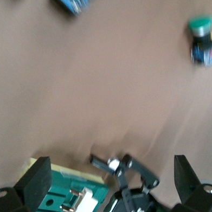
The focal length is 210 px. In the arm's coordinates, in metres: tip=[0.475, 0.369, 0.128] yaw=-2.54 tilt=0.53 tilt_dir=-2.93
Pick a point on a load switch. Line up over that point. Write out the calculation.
Load switch: at (68, 196)
Going straight down, the gripper lands at: (69, 102)
Gap right in the image ~ -0.023 m
Gap up in the image ~ -0.107 m
Image right, in the arm's axes = (cos(yaw), sin(yaw)) = (cos(-2.54), sin(-2.54)) = (-0.824, -0.566)
Image up, in the arm's axes = (-sin(yaw), cos(yaw)) = (0.566, -0.824)
Move = gap right * image right + gap up * image up = -0.023 * (-0.824, -0.566) + (-0.107) * (0.566, -0.824) = (-0.042, 0.101) m
New position = tip + move = (0.475, 0.369) + (-0.042, 0.101) = (0.433, 0.470) m
Length of the move = sqrt((-0.042)**2 + 0.101**2) = 0.109 m
Lined up before the move (within 0.02 m)? 0.109 >= 0.02, so no
